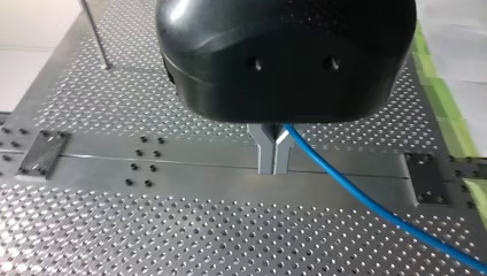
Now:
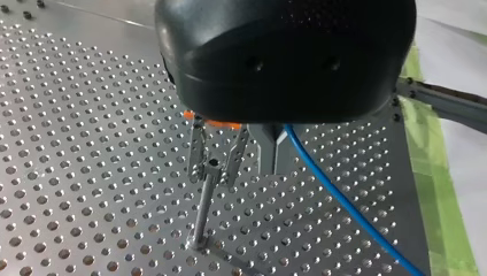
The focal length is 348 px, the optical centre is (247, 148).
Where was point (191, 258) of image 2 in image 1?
out of view
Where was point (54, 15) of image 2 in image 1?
[166, 177]
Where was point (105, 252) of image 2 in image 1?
out of view
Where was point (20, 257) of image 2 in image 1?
out of view
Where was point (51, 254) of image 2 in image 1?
out of view
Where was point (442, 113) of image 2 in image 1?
out of view
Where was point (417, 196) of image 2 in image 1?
out of view
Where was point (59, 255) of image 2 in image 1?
out of view
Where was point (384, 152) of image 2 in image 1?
[468, 244]
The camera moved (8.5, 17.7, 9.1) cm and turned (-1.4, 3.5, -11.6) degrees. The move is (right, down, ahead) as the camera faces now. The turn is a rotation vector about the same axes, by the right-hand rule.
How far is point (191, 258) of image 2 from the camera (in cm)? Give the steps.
Same point in image 1: out of view, so can't triangulate
Depth by eye ≈ 30.3 cm
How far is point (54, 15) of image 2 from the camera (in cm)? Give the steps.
Same point in image 1: (166, 177)
Lens distortion: small
Without the rotation = (166, 177) rotated by (1.4, -3.5, 11.6) degrees = (140, 150)
Parallax in y = 150 − 15 = 135 px
Pixels from centre = 150 − 148 = 2 px
Depth = (focal length × move down − pixels from centre × move ahead) / parallax = (348 × 17.7 − 2 × 9.1) / 135 = (6159.6 − 18.2) / 135 = 6141.4 / 135 = 45.5 cm
